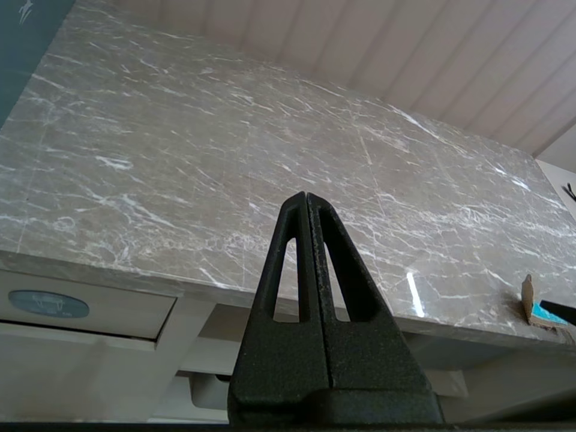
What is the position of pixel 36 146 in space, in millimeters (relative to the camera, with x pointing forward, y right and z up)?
(417, -278, 77)

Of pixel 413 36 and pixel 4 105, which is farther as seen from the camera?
pixel 413 36

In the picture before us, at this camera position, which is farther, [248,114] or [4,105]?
[248,114]

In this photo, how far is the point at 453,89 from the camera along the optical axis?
2.716 ft

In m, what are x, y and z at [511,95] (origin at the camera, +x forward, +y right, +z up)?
(0.846, 0.477, 0.259)

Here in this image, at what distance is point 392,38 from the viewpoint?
73.4cm

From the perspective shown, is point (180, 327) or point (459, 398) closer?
point (180, 327)

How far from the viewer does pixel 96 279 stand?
1.247 feet

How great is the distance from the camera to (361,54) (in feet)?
2.482

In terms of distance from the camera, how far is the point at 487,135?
0.930 metres

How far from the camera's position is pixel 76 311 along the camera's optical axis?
53.5 centimetres

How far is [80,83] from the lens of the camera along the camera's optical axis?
0.507 metres

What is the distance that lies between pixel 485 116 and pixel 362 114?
0.325 metres

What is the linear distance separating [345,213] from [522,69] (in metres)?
0.548

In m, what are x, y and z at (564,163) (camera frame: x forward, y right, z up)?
(0.991, 0.692, 0.131)

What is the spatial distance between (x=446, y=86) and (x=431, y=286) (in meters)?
0.482

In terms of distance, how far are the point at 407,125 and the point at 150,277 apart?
62.6 cm

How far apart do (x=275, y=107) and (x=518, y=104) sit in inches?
22.42

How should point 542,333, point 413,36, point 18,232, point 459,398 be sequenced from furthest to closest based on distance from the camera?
point 459,398
point 413,36
point 542,333
point 18,232

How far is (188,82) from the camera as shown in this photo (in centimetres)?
60.5

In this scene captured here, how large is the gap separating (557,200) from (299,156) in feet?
2.106

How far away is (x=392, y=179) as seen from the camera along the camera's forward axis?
663 millimetres

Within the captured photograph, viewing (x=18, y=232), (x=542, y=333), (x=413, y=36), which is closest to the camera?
(x=18, y=232)
